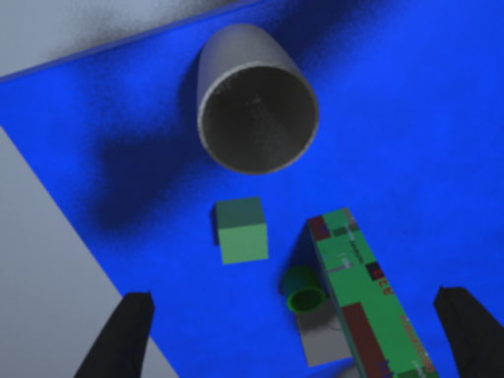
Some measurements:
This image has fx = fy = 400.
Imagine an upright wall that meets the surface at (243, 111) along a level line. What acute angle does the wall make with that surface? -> 3°
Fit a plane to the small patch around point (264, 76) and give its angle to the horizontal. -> 0°
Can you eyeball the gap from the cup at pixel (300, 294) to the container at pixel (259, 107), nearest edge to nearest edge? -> 22.2 centimeters
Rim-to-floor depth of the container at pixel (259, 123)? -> 11.2 centimeters
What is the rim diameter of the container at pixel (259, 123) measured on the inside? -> 7.3 centimeters
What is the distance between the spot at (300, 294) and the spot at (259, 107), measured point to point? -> 26.8 centimeters
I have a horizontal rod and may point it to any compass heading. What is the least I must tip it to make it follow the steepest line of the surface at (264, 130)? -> 89°
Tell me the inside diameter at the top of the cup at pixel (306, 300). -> 4.0 centimeters
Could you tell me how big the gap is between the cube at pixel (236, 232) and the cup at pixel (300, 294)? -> 7.5 centimeters
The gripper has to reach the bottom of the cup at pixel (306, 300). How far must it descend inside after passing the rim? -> 3.2 centimeters
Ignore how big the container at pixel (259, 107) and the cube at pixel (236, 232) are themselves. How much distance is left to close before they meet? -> 10.3 centimeters
